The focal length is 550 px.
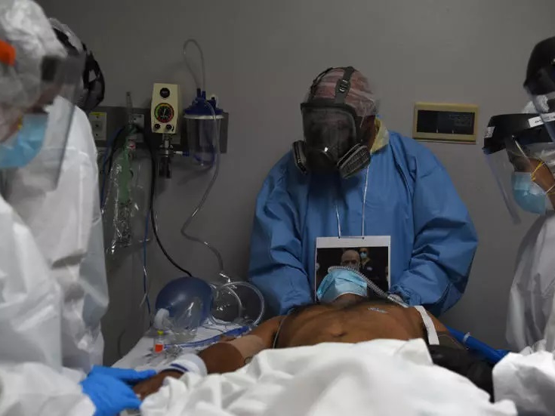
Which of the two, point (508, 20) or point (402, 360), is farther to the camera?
point (508, 20)

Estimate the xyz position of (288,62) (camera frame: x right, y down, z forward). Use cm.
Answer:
(5, -64, 241)

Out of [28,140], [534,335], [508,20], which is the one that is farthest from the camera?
[508,20]

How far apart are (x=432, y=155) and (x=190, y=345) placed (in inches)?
47.0

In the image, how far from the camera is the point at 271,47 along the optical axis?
2410 millimetres

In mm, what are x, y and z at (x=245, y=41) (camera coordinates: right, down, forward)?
(-142, -736, 2419)

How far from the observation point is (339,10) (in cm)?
236

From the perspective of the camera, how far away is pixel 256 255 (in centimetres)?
213

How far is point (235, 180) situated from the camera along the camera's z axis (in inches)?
97.8

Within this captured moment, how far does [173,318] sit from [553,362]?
4.43ft

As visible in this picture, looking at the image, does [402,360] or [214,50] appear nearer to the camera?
[402,360]

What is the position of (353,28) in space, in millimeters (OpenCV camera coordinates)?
(329, -781, 2365)

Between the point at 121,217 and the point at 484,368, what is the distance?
5.57 ft

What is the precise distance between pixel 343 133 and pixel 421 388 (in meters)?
1.21

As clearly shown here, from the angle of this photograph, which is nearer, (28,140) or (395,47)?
(28,140)

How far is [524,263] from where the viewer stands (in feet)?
6.21

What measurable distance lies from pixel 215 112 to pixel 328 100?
21.9 inches

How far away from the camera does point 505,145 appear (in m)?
1.79

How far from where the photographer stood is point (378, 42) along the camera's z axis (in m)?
2.36

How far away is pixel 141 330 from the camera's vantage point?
2554 mm

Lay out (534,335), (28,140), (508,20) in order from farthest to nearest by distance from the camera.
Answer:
(508,20)
(534,335)
(28,140)

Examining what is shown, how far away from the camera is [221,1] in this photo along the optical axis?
2414 millimetres

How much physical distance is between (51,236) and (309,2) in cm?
162
